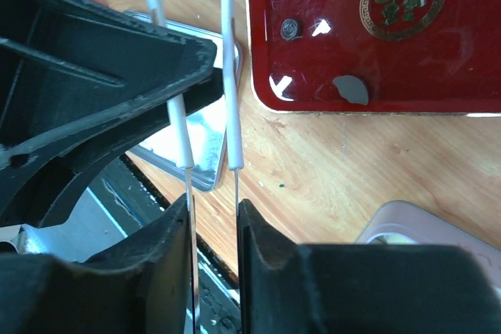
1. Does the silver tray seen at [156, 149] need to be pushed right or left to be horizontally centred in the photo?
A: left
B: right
B
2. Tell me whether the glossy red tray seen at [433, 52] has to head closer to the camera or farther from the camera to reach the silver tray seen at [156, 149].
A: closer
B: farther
B
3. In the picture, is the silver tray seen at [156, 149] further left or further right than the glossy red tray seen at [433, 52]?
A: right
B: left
B
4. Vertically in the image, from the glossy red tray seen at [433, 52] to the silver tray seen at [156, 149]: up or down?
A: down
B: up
A
